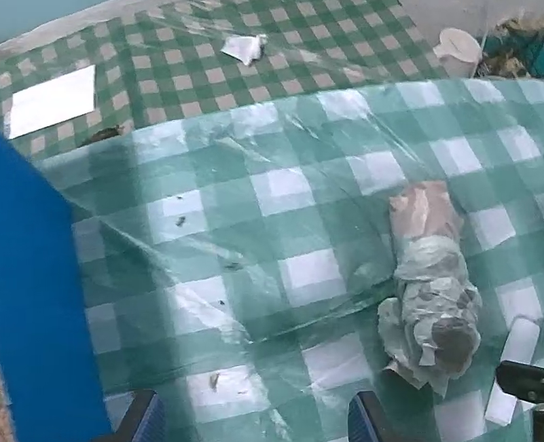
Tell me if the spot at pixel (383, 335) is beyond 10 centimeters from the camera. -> yes
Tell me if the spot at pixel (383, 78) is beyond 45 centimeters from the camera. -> yes
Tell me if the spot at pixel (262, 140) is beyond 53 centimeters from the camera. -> no
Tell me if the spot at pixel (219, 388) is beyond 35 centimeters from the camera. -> no
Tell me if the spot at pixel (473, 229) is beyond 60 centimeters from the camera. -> no
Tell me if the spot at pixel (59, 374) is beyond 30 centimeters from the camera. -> no
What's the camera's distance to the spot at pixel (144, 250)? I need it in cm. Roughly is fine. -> about 25 centimeters
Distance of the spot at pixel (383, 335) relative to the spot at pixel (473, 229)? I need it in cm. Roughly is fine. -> about 11 centimeters
